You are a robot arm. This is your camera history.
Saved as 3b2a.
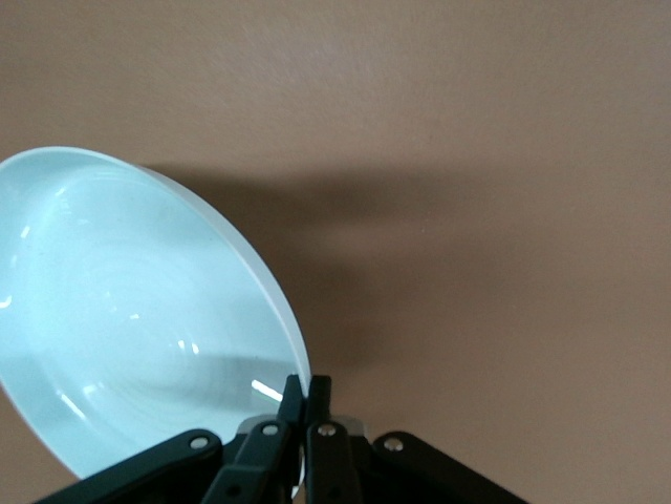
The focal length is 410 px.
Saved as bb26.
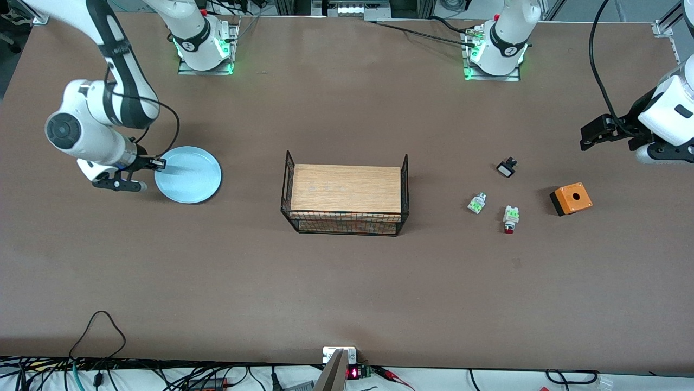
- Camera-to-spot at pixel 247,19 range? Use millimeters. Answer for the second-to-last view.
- It's about 192 mm away.
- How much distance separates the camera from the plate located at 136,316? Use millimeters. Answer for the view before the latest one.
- Around 190 mm.
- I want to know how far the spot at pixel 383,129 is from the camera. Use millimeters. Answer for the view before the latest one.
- Close to 210 mm.
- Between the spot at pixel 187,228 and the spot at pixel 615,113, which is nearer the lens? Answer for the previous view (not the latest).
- It's the spot at pixel 187,228.
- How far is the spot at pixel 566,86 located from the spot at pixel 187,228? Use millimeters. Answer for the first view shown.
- Roughly 199 mm.
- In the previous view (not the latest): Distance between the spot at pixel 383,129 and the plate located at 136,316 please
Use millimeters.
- Around 152 mm, point to point.
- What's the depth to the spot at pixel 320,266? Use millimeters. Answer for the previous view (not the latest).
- Roughly 230 mm.
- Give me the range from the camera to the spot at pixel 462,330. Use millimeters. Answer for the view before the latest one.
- 245 mm or so.
